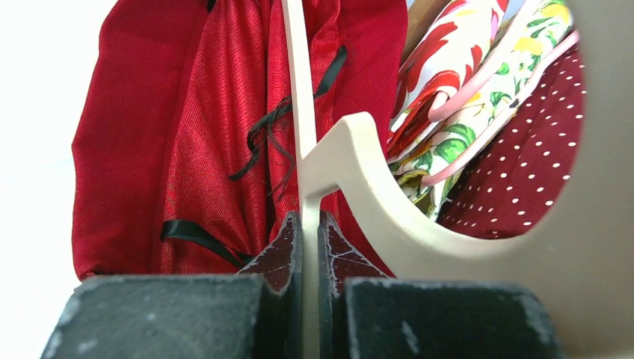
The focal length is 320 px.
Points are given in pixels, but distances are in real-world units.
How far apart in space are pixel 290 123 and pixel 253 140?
0.079ft

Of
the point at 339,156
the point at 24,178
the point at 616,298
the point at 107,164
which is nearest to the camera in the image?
the point at 616,298

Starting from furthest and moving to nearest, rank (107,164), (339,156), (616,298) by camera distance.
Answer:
(107,164) → (339,156) → (616,298)

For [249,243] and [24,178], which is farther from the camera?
[24,178]

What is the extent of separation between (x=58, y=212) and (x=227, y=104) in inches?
13.39

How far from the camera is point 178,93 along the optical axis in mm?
192

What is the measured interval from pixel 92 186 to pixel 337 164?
0.141 meters

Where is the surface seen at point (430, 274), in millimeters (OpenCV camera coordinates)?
(27, 22, 77)

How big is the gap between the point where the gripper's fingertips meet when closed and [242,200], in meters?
0.054

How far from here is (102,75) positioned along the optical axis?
174mm

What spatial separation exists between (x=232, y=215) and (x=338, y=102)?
8.5cm

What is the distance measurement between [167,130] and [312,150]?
0.112 metres

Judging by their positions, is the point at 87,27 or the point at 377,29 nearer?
the point at 377,29

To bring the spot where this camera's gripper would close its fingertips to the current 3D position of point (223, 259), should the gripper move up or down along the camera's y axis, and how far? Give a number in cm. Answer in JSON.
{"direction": "down", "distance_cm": 2.7}

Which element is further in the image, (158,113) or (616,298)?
(158,113)

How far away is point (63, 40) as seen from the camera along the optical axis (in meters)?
0.498

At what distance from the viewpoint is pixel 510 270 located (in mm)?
60

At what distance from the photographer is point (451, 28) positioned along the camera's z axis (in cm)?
18.1

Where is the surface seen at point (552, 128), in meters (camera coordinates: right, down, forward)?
(0.147, -0.032, 0.198)

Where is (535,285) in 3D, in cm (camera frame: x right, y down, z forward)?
(3.8, 1.8, 5.5)

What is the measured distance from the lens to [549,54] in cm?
22.6

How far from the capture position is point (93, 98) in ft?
0.565

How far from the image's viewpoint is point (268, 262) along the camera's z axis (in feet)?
0.285

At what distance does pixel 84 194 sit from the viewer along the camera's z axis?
6.56 inches

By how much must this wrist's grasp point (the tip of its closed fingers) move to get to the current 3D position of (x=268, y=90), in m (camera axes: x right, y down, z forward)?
(-0.025, -0.068, 0.034)

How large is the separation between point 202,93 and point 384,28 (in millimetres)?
110

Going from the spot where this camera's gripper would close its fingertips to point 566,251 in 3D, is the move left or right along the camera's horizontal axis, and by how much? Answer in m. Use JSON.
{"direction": "right", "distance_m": 0.041}
